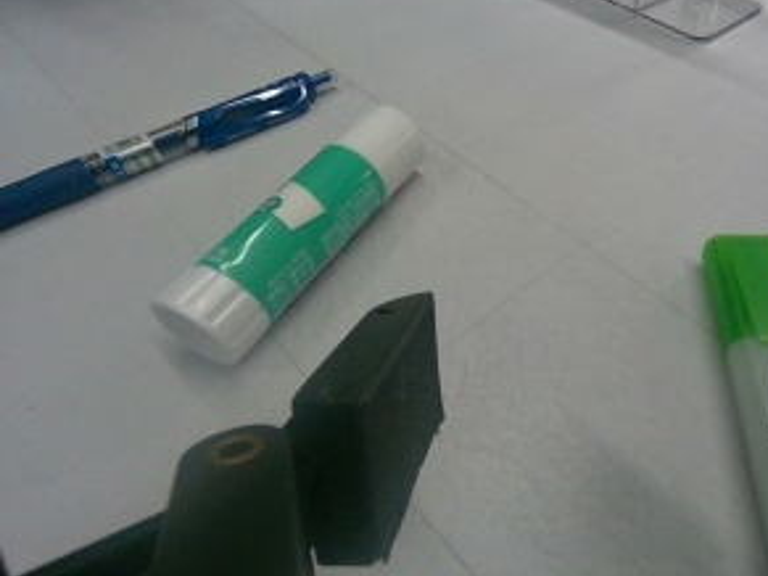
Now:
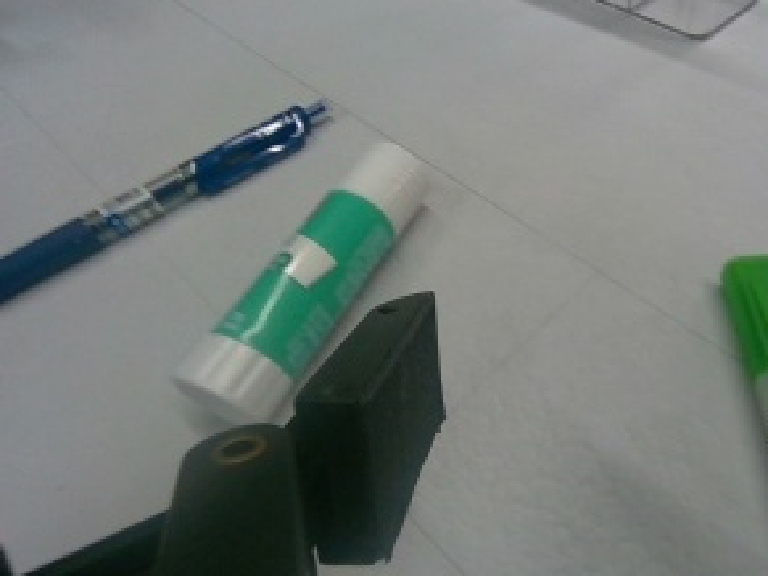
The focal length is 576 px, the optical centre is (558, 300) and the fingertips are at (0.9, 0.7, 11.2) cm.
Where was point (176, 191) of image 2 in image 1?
[177, 142]
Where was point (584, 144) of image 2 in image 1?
[580, 127]
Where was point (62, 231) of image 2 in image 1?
[60, 168]
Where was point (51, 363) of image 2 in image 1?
[36, 290]
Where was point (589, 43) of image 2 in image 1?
[595, 38]
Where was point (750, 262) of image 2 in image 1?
[731, 242]
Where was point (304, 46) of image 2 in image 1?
[317, 22]
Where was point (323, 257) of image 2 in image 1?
[312, 204]
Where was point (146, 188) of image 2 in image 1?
[147, 136]
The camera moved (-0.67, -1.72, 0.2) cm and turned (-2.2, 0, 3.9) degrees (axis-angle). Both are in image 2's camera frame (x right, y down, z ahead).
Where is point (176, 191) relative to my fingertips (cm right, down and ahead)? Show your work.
In image 1: (177, 142)
Lens distortion: small
Without the rotation = (177, 142) rotated by (2.2, 0, -3.9) degrees = (162, 145)
Parallax in y = 145 - 191 = -46 px
Pixels from centre = 145 - 300 = -155 px
Depth = (focal length * move down - pixels from centre * move ahead) / parallax = (576 * (-1.72) - (-155) * 0.2) / (-46) = (-990.72 - (-31)) / (-46) = -959.72 / (-46) = 20.9 cm
Right of the camera = (x - centre x) * depth / focal length = (176 - 558) * 20.9 / 576 = -13.9 cm
Down from the camera = (y - centre y) * depth / focal length = (191 - 300) * 20.9 / 576 = -4.0 cm
From the fingertips = (right, down, depth) - fingertips = (-13.9, -4.0, 20.9) - (0.9, 0.7, 11.2) = (-14.8, -4.7, 9.7) cm
Would closing now pinch that exact spot? no
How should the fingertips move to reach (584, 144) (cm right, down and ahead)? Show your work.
In image 1: (580, 127)
Lens distortion: small
Without the rotation = (580, 127) rotated by (2.2, 0, -3.9) degrees = (568, 101)
Parallax in y = 101 - 144 = -43 px
Pixels from centre = 101 - 300 = -199 px
Depth = (focal length * move down - pixels from centre * move ahead) / parallax = (576 * (-1.72) - (-199) * 0.2) / (-43) = (-990.72 - (-39.8)) / (-43) = -950.92 / (-43) = 22.1 cm
Right of the camera = (x - centre x) * depth / focal length = (584 - 558) * 22.1 / 576 = 1.0 cm
Down from the camera = (y - centre y) * depth / focal length = (144 - 300) * 22.1 / 576 = -6.0 cm
From the fingertips = (right, down, depth) - fingertips = (1.0, -6.0, 22.1) - (0.9, 0.7, 11.2) = (0.1, -6.7, 10.9) cm
Would closing now pinch that exact spot? no
